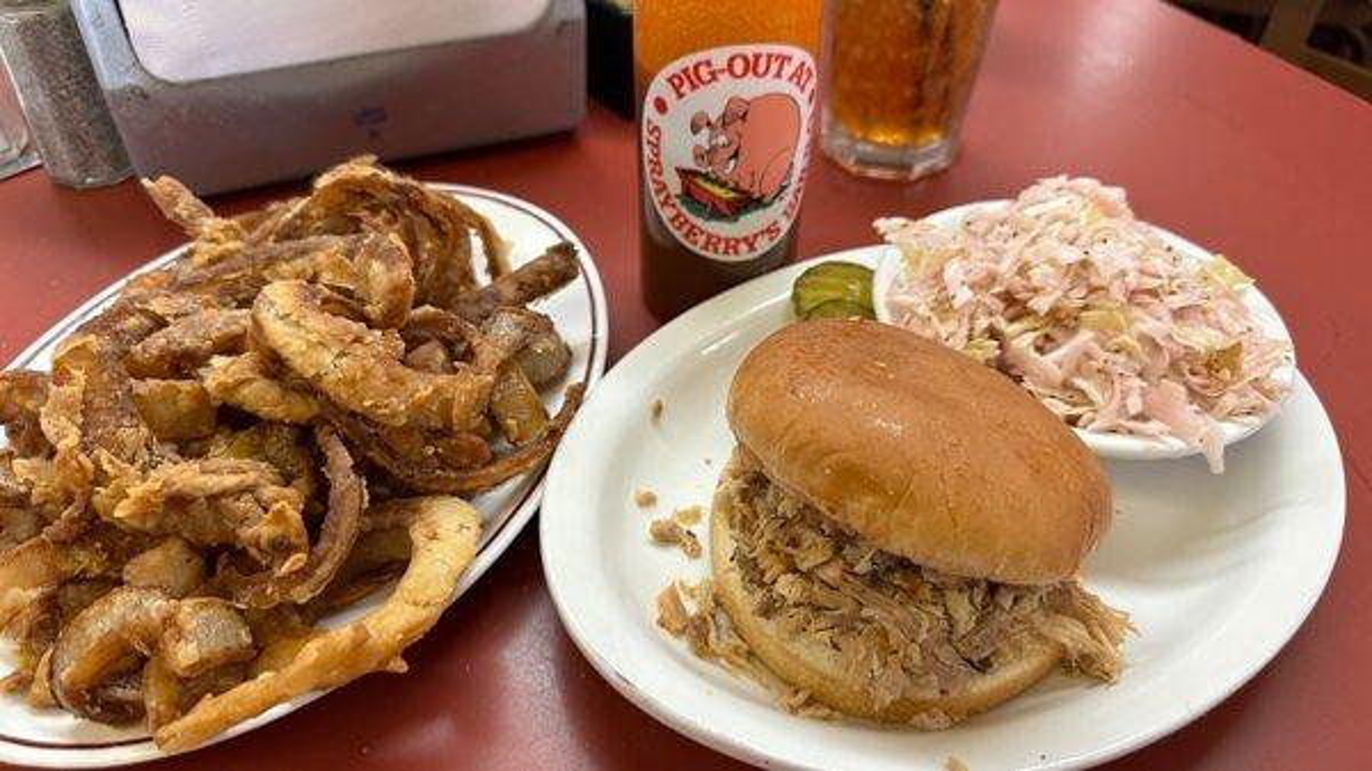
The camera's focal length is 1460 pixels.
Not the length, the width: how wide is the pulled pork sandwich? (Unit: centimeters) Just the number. 11.8
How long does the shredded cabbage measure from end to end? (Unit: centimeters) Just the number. 13.0
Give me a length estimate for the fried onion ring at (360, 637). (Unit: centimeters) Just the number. 9.0
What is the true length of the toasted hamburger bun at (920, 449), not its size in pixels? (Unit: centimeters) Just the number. 9.6
